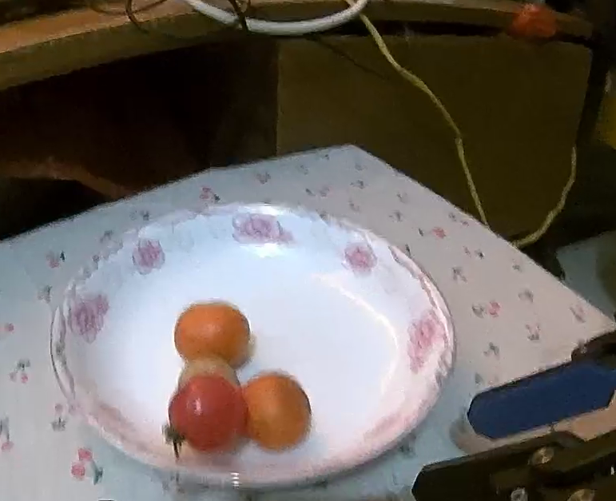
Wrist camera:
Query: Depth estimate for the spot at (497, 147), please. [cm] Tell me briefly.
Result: 60.0 cm.
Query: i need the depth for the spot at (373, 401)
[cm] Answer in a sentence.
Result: I'd say 26.1 cm.
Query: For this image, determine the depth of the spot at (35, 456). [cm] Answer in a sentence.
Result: I'd say 22.6 cm.
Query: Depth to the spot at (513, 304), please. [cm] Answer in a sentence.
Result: It's roughly 34.0 cm from the lens.
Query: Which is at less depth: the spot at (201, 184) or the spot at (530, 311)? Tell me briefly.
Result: Going with the spot at (530, 311).
